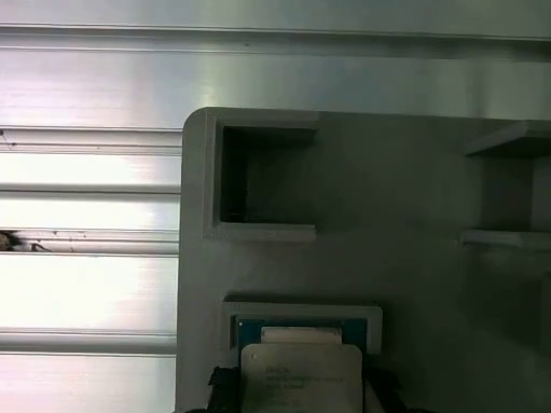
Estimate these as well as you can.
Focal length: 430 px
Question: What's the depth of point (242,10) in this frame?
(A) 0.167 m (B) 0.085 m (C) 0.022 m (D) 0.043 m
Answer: (A)

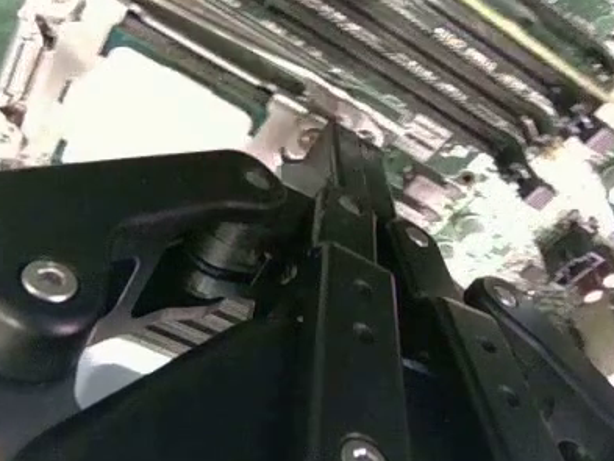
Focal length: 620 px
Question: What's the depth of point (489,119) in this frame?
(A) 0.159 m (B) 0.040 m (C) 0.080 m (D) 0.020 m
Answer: (A)

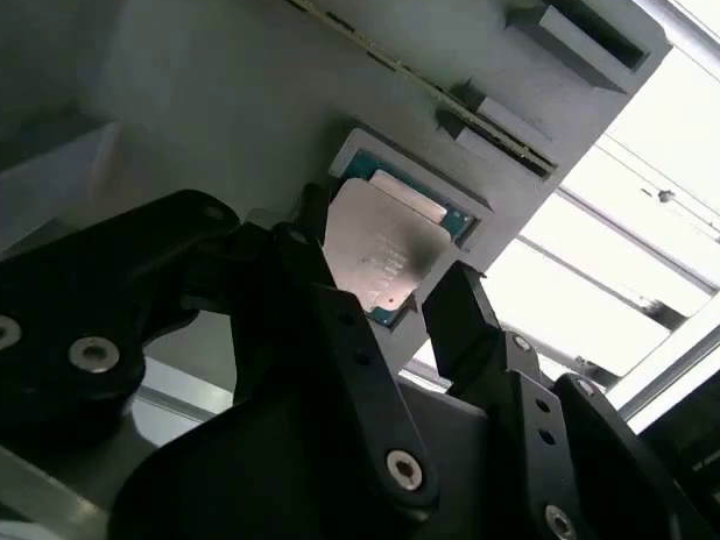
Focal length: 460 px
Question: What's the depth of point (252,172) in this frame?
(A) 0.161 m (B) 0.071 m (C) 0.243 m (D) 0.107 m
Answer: (A)

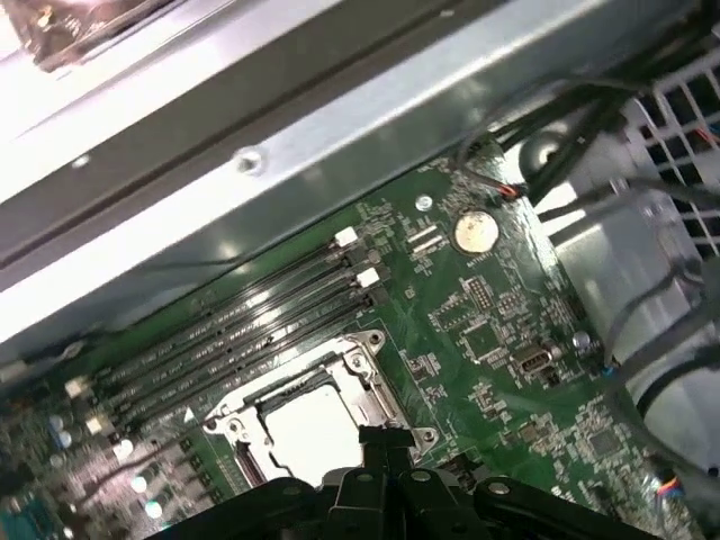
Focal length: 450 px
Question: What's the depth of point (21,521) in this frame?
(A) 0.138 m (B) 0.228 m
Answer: (B)

